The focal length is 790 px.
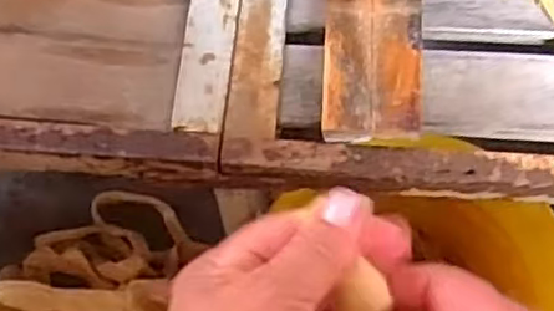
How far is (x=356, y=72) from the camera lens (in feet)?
1.652

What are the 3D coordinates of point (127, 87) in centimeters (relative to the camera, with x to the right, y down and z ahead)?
(-9.8, -4.5, 53.6)

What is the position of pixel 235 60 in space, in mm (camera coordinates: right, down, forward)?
(-27, -64, 534)

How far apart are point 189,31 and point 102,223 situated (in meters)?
0.368

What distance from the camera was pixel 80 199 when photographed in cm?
90.1

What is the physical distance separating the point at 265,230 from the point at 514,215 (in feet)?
1.380

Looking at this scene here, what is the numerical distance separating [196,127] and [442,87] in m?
0.163

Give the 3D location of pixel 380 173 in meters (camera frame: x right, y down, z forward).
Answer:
(0.066, 0.011, 0.500)

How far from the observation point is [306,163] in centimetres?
50.3

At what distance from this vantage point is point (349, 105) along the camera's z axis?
494 mm

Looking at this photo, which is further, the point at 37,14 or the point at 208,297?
the point at 37,14

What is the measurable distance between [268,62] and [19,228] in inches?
18.26

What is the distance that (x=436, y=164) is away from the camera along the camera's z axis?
0.498 m

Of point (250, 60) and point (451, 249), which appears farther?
point (451, 249)

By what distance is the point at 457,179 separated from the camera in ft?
1.632

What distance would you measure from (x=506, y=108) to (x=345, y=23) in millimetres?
120

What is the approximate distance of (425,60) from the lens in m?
0.524

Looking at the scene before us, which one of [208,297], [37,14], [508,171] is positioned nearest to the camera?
[208,297]

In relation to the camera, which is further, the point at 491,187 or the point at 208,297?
the point at 491,187

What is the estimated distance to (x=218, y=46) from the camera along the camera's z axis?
537 mm

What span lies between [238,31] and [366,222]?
275 millimetres

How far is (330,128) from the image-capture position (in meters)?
0.492

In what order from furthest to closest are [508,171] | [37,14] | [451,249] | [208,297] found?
[451,249] → [37,14] → [508,171] → [208,297]
